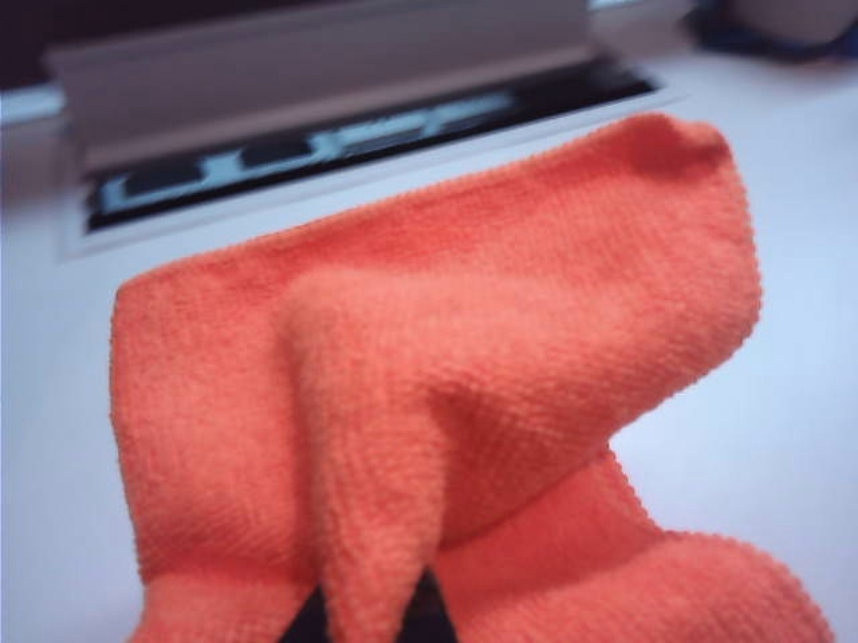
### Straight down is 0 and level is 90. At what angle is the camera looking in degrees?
42

